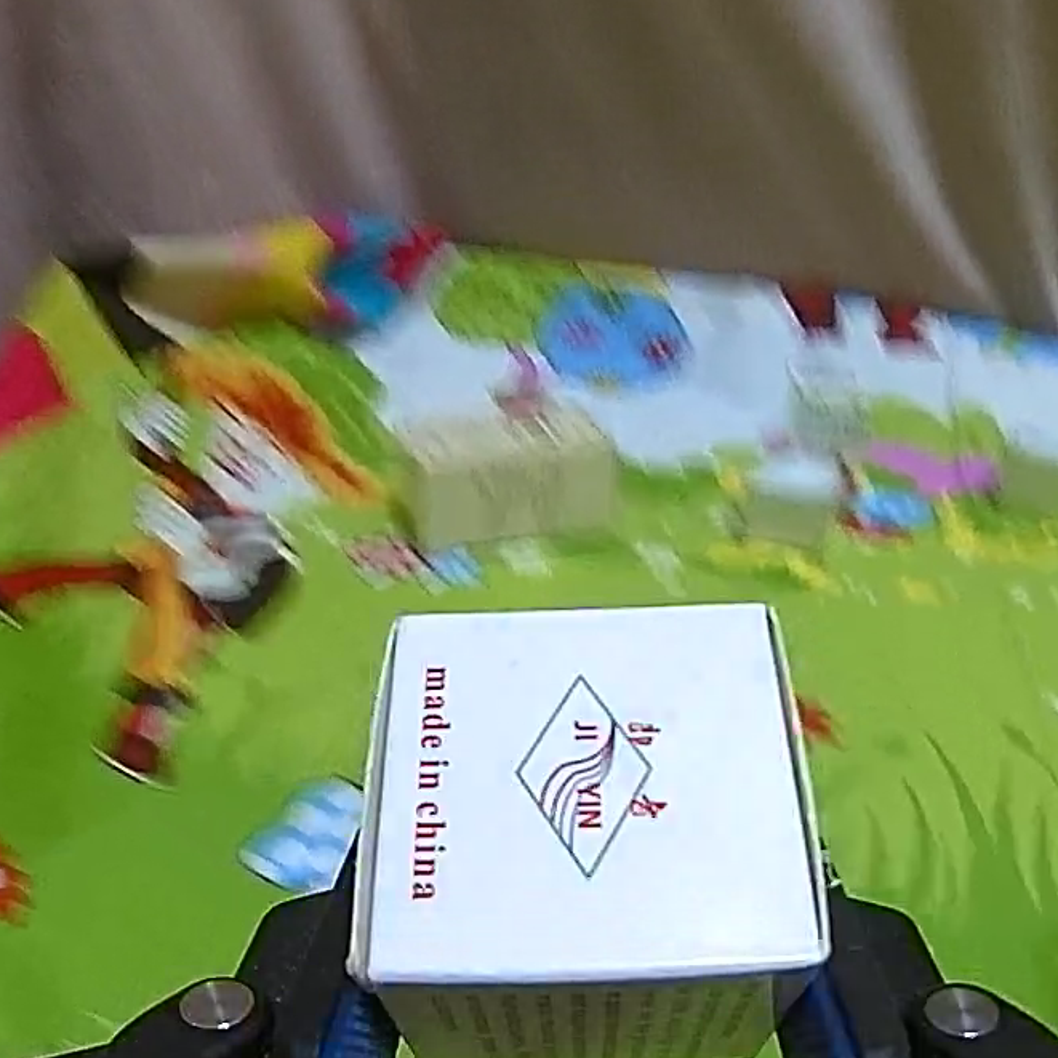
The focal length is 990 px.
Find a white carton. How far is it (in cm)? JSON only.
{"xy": [586, 829], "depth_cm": 8.8}
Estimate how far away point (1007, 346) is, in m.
0.628
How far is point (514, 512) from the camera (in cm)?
46.6
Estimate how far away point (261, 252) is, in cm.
51.8
